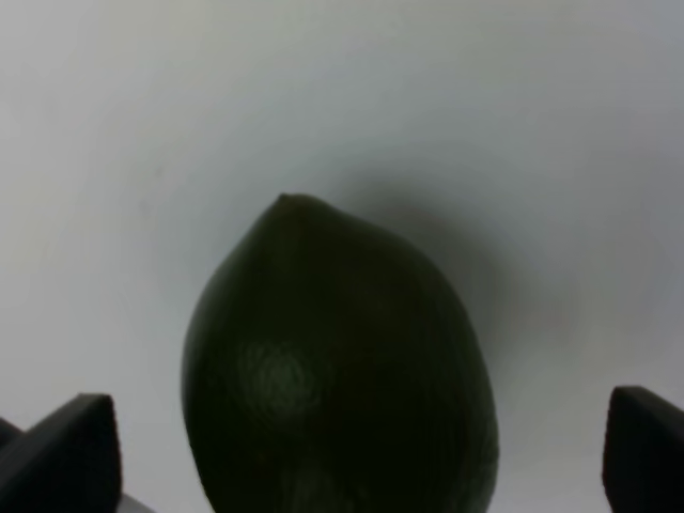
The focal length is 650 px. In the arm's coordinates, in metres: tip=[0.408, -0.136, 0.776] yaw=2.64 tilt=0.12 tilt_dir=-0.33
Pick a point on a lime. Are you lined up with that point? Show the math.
Lime: at (342, 364)
Spot straight below the gripper: (357, 419)
Gap right in the picture ~ -0.002 m
Gap up in the picture ~ 0.018 m
Picture right, in the arm's axes = (cos(yaw), sin(yaw)) = (cos(2.64), sin(2.64)) = (-0.877, 0.481)
Picture up, in the arm's axes = (-sin(yaw), cos(yaw)) = (-0.481, -0.877)
Move = gap right * picture right + gap up * picture up = -0.002 * (-0.877, 0.481) + 0.018 * (-0.481, -0.877) = (-0.007, -0.017) m
Goal = tip + move = (0.408, -0.136) + (-0.007, -0.017) = (0.401, -0.153) m
Length of the move = sqrt((-0.007)**2 + (-0.017)**2) = 0.018 m
Lined up (within 0.02 m)? 0.018 < 0.02, so yes
